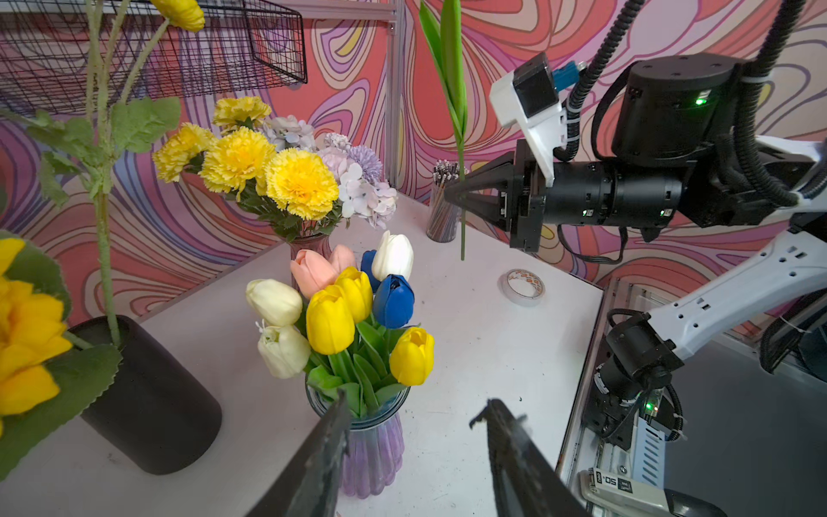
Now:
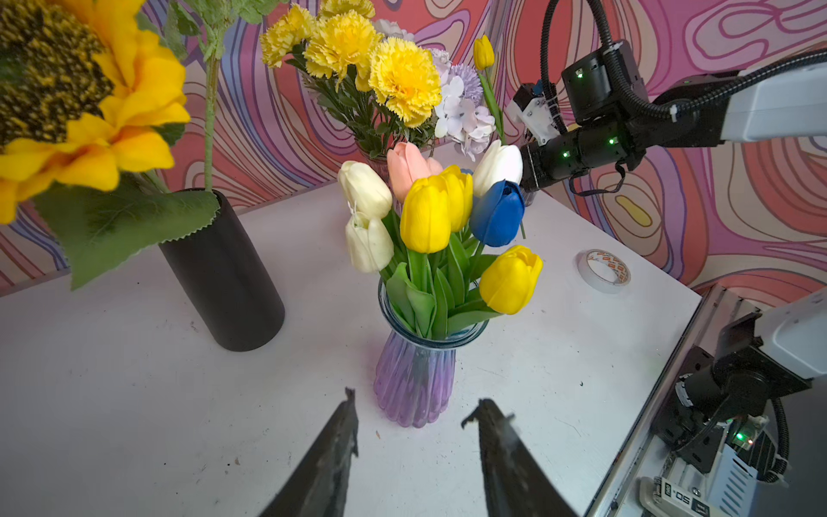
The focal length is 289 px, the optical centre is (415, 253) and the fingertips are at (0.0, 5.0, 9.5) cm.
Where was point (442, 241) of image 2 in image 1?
[346, 341]
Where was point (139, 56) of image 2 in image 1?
[13, 308]
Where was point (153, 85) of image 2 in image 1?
[29, 330]
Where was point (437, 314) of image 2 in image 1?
[364, 391]
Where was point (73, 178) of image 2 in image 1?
out of view
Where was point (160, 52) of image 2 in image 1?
[35, 296]
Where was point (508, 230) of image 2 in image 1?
[402, 314]
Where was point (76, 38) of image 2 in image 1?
out of view
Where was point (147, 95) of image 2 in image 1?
[23, 347]
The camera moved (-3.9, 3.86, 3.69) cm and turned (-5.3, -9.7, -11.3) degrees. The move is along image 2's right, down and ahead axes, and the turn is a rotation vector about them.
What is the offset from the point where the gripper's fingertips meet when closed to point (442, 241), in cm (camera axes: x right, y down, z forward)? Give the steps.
Match in image 1: (346, 341)
Lens distortion: small, but non-square pixels can throw off triangulation
Depth ≈ 18.2 cm
Right of the camera = (x − centre x) × depth ÷ focal length = (442 − 415) × 18.2 ÷ 289 = 1.7 cm
Down from the camera = (y − centre y) × depth ÷ focal length = (241 − 253) × 18.2 ÷ 289 = -0.8 cm
From the fingertips = (right, down, depth) − fingertips = (1.7, -0.8, 18.2) − (0.0, 5.0, 9.5) = (1.7, -5.8, 8.7) cm
Would closing now pinch that exact spot? no
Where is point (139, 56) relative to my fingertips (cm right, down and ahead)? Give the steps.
Match in image 1: (13, 308)
Lens distortion: small, but non-square pixels can throw off triangulation
Depth ≈ 9.1 cm
Right of the camera ≈ -8.8 cm
Down from the camera ≈ -5.9 cm
From the fingertips = (right, down, depth) − fingertips = (-8.8, -5.9, 9.1) − (0.0, 5.0, 9.5) = (-8.8, -10.9, -0.4) cm
Would closing now pinch that exact spot? no
